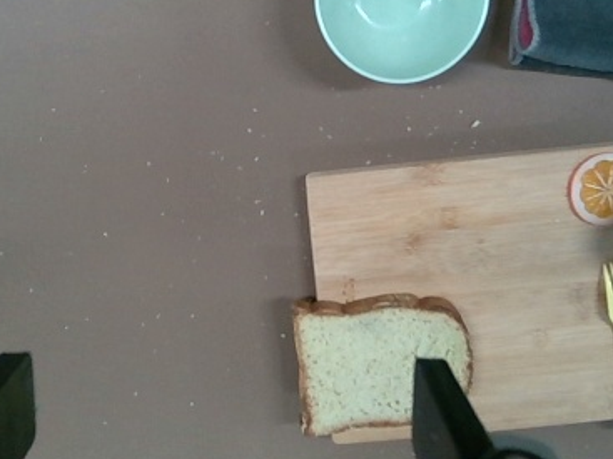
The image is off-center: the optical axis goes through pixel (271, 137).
Prompt: Measured from the gripper fingertips, where does the bread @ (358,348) sit? Use cm and the camera axes x right, y down, z forward, and give x, y, z.
Response: (8.0, 10.8, 35.2)

